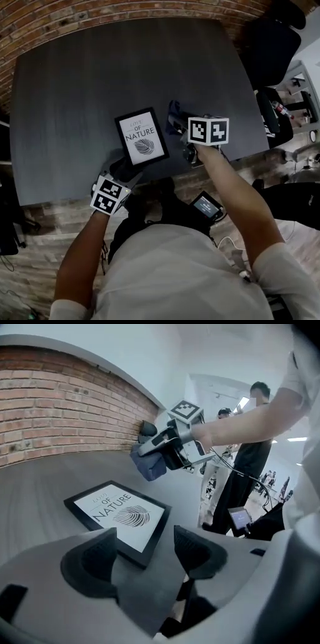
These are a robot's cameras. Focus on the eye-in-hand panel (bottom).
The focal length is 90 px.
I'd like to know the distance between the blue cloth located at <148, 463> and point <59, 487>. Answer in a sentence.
The actual distance between the blue cloth located at <148, 463> and point <59, 487> is close to 0.265 metres.
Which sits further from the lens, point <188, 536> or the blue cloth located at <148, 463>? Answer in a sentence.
Seen from the camera, of the blue cloth located at <148, 463> and point <188, 536> the further one is the blue cloth located at <148, 463>.
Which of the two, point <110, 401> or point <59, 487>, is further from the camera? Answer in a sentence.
Between point <110, 401> and point <59, 487>, the object deeper in the scene is point <110, 401>.
